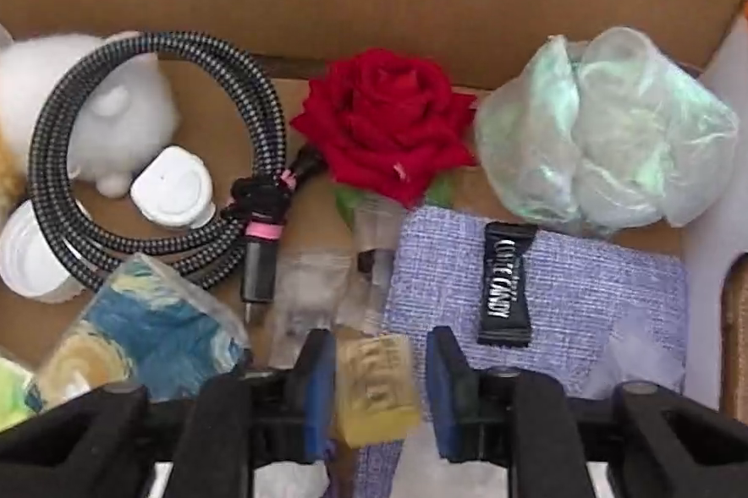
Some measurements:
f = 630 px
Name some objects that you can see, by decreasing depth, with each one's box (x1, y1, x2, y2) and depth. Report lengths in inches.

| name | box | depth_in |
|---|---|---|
| white plastic cap | [130, 145, 215, 228] | 8.5 |
| red rose | [292, 49, 476, 207] | 7.9 |
| coiled black cable | [28, 31, 286, 290] | 7.8 |
| black candy packet | [477, 222, 537, 348] | 7.1 |
| iridescent plastic bag | [475, 28, 738, 233] | 6.8 |

